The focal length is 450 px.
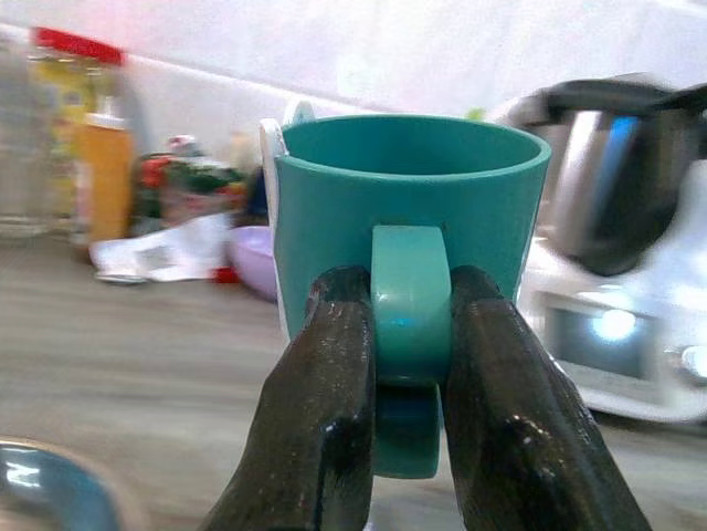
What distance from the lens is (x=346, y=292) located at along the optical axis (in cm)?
8.1

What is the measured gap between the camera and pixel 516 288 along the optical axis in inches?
4.91

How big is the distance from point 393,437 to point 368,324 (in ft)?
0.094

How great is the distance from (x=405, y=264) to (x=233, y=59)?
0.652m

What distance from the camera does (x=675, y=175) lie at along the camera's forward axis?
367 millimetres

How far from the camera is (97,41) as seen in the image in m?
0.583

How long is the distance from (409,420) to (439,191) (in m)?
0.046

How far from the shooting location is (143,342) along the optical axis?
37.1 cm

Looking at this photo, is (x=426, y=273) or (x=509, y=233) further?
(x=509, y=233)

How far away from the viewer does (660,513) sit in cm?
30.3

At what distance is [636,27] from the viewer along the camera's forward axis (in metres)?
0.679

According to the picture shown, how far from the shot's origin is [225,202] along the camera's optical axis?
590mm

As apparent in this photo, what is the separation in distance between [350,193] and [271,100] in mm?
613

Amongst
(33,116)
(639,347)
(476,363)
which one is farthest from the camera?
(33,116)

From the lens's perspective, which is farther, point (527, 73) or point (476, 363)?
point (527, 73)

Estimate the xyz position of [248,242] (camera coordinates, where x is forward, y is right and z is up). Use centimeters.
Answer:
(57.1, -13.5, 2.3)

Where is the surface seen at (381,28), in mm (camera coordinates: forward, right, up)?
(649, 39, 335)

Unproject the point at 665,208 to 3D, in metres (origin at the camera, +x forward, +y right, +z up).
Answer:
(0.373, 0.258, 0.043)

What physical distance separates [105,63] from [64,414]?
50.9 cm

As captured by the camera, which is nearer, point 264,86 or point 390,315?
point 390,315

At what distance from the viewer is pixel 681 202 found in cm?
37.2

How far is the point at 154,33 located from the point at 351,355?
0.700 m

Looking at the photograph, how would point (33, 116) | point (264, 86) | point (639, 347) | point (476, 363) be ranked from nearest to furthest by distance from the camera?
point (476, 363) → point (639, 347) → point (33, 116) → point (264, 86)
